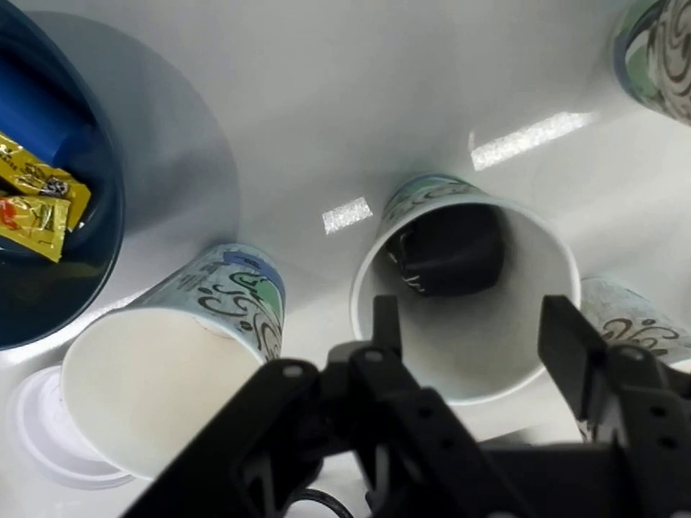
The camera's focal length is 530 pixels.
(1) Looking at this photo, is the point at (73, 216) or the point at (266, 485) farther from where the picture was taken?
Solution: the point at (73, 216)
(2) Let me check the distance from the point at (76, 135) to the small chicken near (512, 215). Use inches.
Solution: small chicken not found
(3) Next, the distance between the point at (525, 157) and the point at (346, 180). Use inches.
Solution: approximately 3.9 inches
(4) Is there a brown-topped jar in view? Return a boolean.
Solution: false
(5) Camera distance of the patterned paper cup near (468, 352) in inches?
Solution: approximately 9.2 inches
